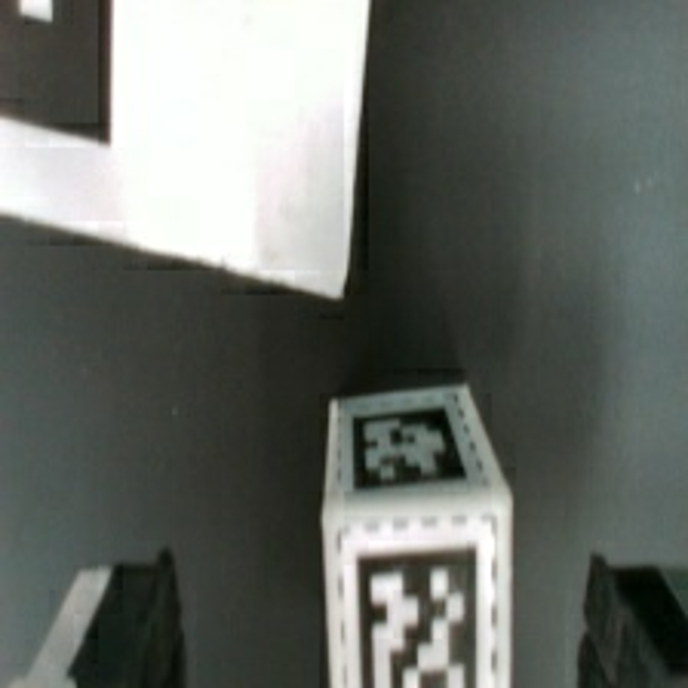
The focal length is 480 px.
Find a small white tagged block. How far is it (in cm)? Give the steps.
Location: (416, 511)
Edge pixels: (324, 535), (511, 535)
Size in the image = 511 - 324 = 187 px
Real size: about 3.1 cm
Distance = focal length * real size / size in the image = 480 * 3.1 / 187 = 8.0 cm
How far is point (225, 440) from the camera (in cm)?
11.0
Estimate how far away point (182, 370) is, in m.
0.108
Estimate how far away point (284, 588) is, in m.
0.115
